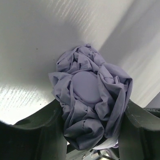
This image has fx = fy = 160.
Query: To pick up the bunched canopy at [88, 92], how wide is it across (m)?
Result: 0.050 meters
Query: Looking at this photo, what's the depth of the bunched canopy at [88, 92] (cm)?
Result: 10.2 centimeters
